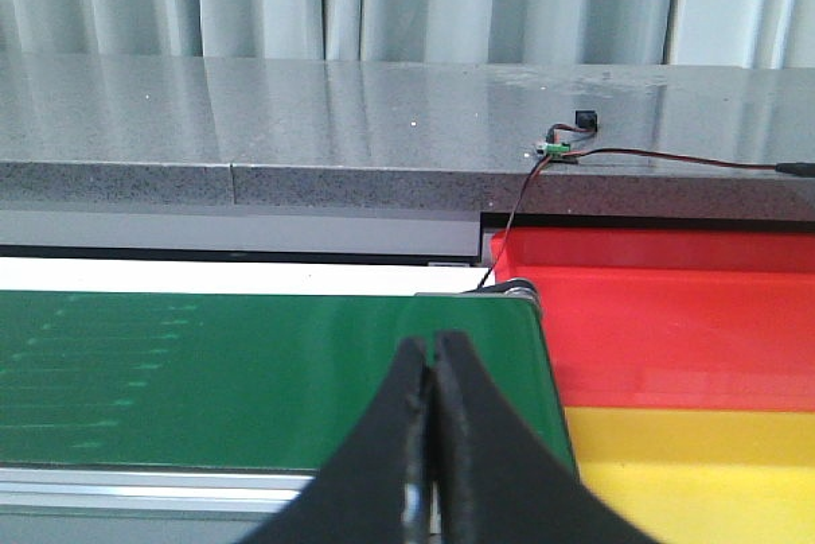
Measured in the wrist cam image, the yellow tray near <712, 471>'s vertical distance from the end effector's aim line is 7.8 inches down.
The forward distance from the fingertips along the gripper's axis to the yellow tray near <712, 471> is 7.8 inches.
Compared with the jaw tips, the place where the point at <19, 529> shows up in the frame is lower.
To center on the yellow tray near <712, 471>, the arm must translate right.
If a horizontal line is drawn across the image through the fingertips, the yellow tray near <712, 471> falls below it.
